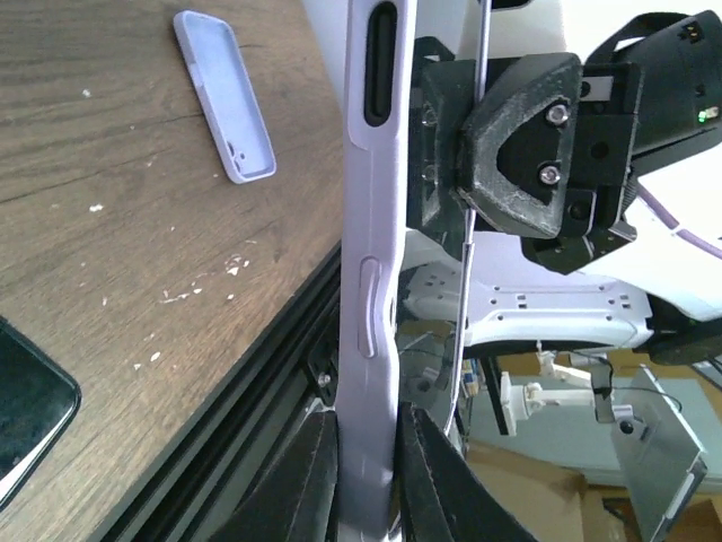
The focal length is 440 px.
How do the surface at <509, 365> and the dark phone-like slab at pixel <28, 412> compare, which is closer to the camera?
dark phone-like slab at pixel <28, 412>
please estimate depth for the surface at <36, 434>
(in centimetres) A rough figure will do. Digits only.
22
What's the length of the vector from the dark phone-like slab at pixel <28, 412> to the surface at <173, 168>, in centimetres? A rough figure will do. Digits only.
20
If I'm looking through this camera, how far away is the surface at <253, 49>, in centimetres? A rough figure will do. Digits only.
49
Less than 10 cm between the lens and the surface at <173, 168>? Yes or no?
No.
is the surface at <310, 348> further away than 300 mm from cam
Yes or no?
Yes.
